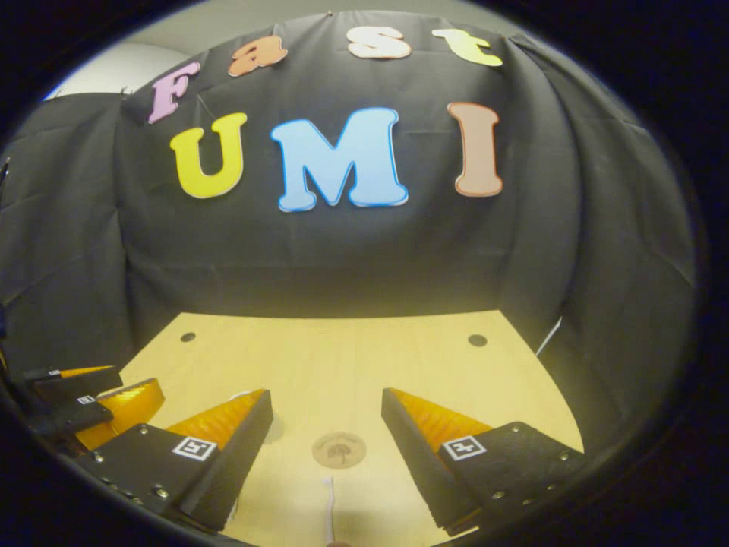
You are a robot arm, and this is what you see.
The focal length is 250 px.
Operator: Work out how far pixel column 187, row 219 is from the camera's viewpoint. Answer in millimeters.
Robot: 668 millimeters
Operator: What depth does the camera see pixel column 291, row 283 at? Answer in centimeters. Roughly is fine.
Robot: 73 centimeters
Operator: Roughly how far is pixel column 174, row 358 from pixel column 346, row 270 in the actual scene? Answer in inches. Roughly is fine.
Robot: 23 inches
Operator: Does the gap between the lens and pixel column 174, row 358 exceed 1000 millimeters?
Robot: no
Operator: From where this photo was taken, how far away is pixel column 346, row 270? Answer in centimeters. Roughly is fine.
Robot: 70 centimeters
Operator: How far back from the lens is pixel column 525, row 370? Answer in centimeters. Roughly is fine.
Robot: 43 centimeters
